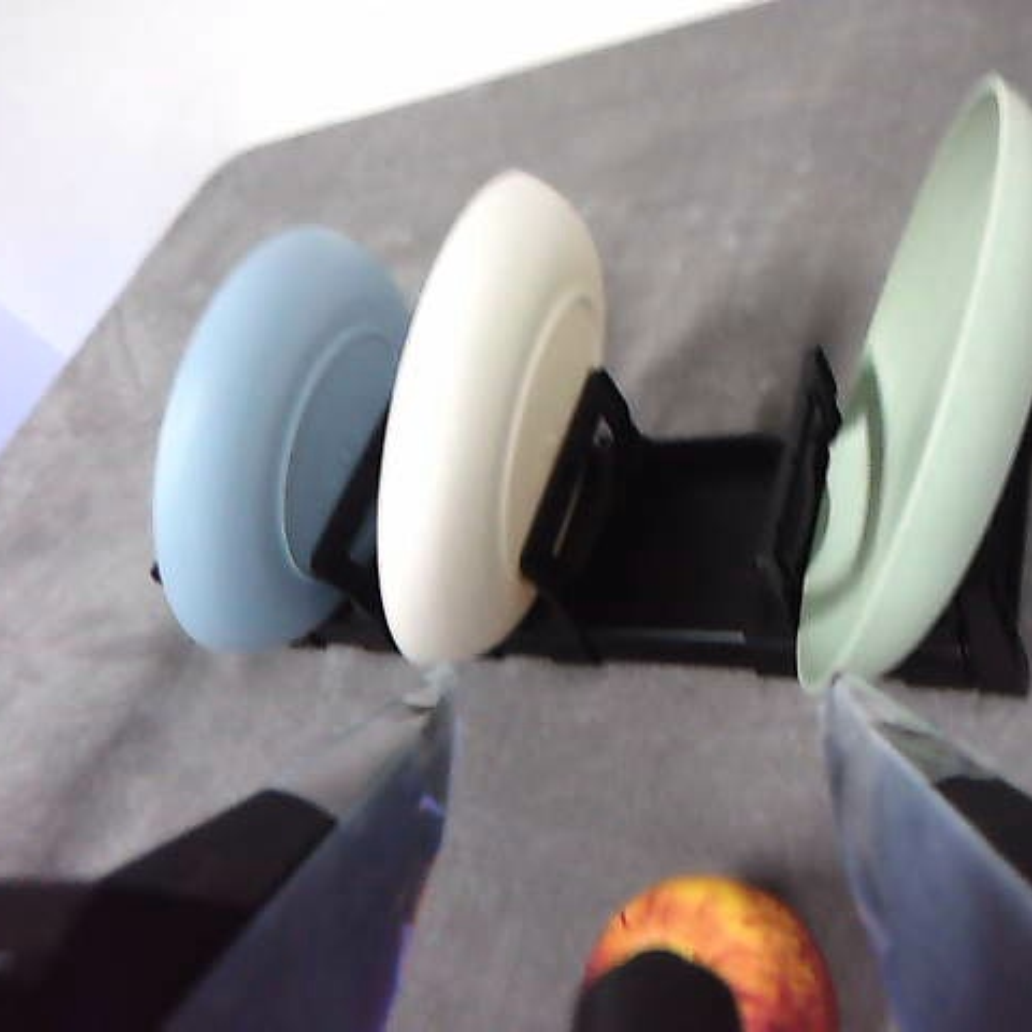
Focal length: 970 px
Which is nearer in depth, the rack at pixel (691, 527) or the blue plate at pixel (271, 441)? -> The blue plate
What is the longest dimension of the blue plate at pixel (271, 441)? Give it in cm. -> About 18.3 cm
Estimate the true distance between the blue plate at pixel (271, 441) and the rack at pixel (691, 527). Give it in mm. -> About 185 mm
